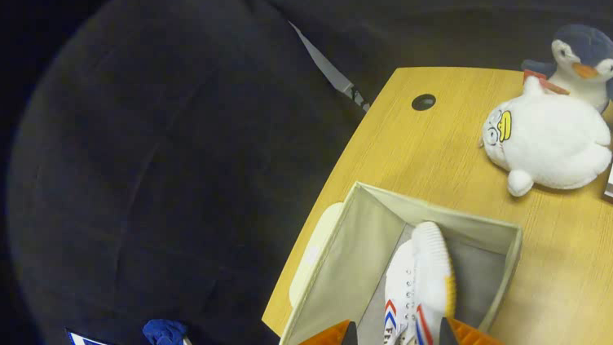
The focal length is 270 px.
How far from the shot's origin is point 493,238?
21.4 cm

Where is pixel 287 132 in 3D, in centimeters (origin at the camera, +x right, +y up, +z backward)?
(-7.4, 16.2, -95.1)

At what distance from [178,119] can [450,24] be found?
0.801m

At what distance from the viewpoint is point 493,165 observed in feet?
1.199

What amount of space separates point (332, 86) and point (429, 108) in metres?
0.541

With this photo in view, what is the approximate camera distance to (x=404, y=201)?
0.260 m

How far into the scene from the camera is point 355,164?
0.589 meters

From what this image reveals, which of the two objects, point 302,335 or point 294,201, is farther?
point 294,201

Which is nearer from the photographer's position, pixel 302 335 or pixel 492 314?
pixel 492 314

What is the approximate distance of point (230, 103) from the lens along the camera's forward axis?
2.754 ft

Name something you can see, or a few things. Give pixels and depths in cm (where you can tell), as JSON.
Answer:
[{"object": "open storage box", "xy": [494, 265], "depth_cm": 27.1}, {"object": "table", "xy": [600, 298], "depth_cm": 13.9}, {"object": "shoe", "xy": [419, 298]}]

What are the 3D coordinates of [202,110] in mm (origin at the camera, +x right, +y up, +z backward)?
(-349, 236, -807)

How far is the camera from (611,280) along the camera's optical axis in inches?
5.45

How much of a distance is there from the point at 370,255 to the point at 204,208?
684 millimetres

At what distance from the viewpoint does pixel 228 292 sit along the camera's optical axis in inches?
37.00

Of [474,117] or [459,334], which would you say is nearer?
[459,334]

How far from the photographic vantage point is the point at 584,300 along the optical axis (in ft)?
0.511

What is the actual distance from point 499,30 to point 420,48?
0.784 feet
